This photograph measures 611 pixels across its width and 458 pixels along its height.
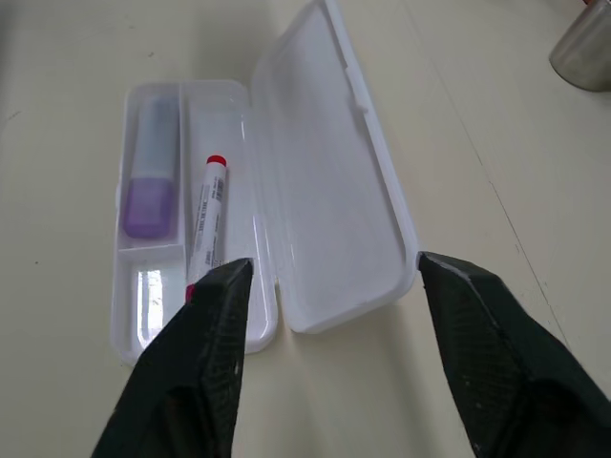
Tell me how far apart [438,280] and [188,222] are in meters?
0.177

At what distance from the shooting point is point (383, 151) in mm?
169

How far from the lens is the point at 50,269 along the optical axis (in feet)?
0.701

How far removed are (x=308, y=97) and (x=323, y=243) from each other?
8.9 cm

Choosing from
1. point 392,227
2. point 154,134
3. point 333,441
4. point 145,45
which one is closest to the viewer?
point 392,227

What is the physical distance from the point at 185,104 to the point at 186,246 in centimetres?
12.0

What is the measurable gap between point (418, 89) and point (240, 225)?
213mm

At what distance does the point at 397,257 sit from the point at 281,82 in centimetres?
15.7

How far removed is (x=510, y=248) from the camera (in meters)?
0.272

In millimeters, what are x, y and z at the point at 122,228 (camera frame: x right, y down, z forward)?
(-104, -1, 219)

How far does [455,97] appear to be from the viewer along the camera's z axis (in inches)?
13.36

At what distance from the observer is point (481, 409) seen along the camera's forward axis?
6.9 centimetres

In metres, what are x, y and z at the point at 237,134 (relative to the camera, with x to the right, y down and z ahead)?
(-0.047, -0.070, 0.276)

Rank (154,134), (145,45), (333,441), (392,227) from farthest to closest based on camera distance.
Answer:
1. (145,45)
2. (154,134)
3. (333,441)
4. (392,227)

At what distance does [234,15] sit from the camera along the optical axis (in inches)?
13.50

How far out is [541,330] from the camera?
0.064 m

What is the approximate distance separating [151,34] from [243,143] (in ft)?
0.463

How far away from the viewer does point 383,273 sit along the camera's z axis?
0.159 metres

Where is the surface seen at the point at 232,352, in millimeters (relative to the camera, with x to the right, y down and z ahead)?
(-14, 25, 75)

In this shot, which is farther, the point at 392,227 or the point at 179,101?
the point at 179,101

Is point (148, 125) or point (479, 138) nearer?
point (148, 125)

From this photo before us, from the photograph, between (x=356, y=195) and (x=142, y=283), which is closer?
(x=356, y=195)

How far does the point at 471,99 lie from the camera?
341 millimetres
